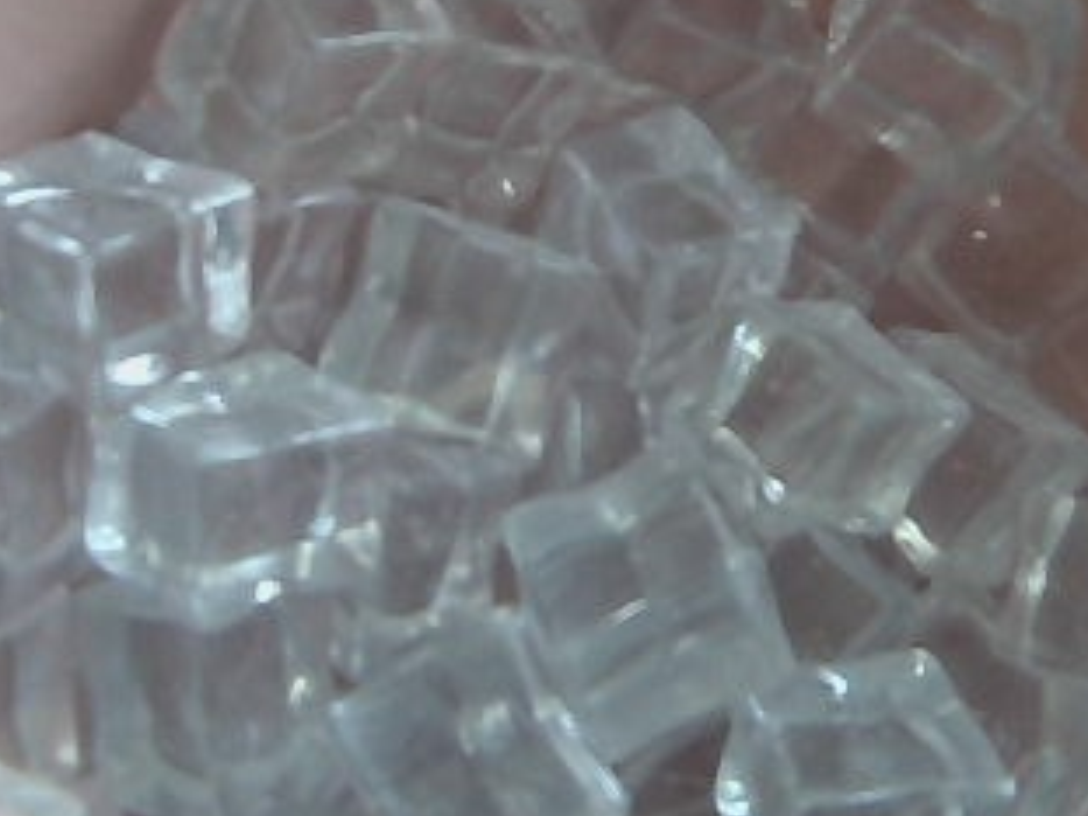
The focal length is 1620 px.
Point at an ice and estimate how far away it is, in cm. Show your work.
Pixel: (631, 558)
Edge pixels: (599, 481), (704, 726)
Apparent size = √((704 - 599)² + (726 - 481)²) = 267 px
True size ≈ 2.8 cm
Depth = focal length × true size / apparent size = 1620 × 2.8 / 267 = 17.0 cm
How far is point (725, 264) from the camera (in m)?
0.183
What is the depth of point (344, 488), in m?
0.171
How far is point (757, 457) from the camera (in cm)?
18.7
